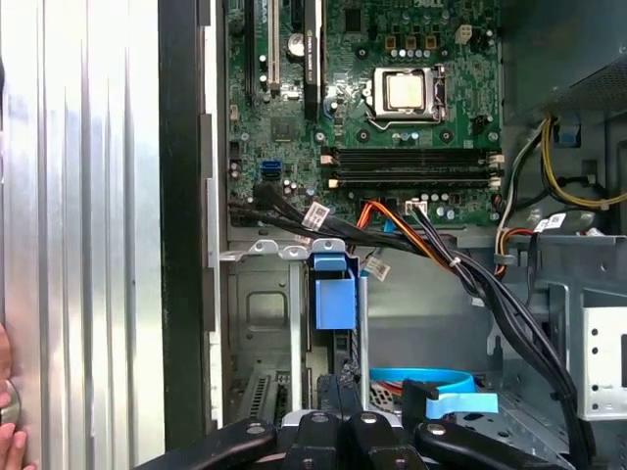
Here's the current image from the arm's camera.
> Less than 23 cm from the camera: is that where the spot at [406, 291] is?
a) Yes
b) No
b
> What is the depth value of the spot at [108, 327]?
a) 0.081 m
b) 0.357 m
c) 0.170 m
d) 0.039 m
b
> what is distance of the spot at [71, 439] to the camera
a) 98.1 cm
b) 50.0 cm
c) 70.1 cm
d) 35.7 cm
d
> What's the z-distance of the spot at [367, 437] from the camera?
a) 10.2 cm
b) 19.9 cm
a
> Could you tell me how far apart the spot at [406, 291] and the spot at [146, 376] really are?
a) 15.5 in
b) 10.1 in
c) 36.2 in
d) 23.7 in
b
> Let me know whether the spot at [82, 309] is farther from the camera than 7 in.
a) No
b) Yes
b
